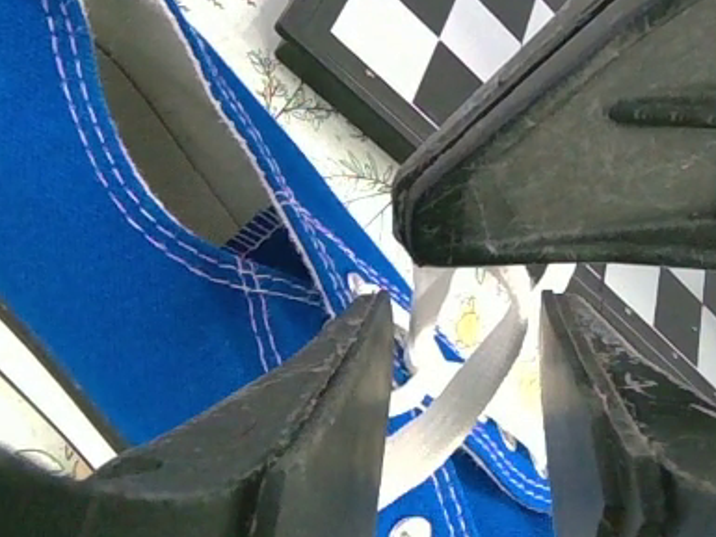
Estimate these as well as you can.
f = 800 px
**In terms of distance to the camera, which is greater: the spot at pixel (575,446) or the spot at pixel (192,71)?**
The spot at pixel (192,71) lies farther out.

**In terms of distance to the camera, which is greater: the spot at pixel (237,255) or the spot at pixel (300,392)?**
The spot at pixel (237,255) lies farther out.

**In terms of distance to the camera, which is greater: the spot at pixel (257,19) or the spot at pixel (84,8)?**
The spot at pixel (257,19) lies farther out.

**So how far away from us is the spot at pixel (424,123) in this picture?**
Approximately 10.5 inches.

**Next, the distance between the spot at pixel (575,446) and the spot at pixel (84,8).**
Close to 4.4 inches.

